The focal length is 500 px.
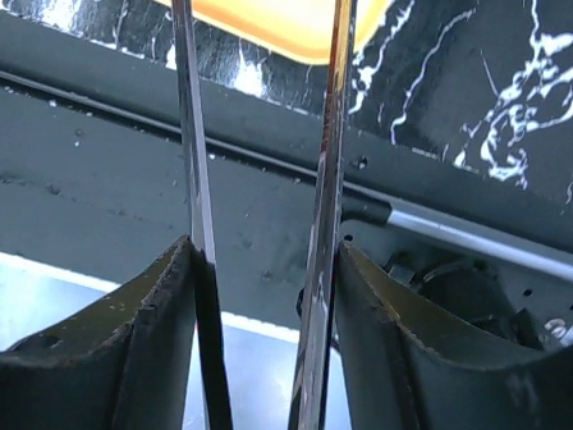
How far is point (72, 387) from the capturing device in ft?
0.18

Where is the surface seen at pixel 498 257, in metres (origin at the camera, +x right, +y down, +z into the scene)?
(0.149, 0.030, 0.358)

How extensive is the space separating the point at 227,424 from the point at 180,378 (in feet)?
0.06

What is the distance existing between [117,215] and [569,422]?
1.047 feet

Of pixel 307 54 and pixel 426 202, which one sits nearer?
pixel 307 54

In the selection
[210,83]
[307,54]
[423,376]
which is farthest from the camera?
[210,83]

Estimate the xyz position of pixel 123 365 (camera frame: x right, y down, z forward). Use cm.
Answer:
(-2.4, 2.2, 7.5)

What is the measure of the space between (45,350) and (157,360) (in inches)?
1.09

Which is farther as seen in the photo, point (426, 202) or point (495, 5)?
point (426, 202)

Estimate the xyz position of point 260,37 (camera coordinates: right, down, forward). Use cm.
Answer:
(-1.4, -9.7, 26.8)

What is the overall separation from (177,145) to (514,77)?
0.685 feet

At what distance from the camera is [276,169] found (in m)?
0.33

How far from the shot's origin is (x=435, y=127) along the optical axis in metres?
0.31

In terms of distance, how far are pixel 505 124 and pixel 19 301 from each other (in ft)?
1.17

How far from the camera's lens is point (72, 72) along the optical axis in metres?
0.30

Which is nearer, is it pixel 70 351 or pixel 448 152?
pixel 70 351

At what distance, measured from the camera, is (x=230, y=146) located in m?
0.33

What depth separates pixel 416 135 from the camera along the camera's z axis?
0.31 meters

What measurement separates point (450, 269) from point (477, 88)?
0.12 meters

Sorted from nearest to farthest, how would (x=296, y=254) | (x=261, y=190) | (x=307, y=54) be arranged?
(x=307, y=54), (x=261, y=190), (x=296, y=254)

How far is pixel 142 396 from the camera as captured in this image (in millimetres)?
86

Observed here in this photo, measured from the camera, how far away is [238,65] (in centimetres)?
28.8

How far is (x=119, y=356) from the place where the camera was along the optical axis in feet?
0.24
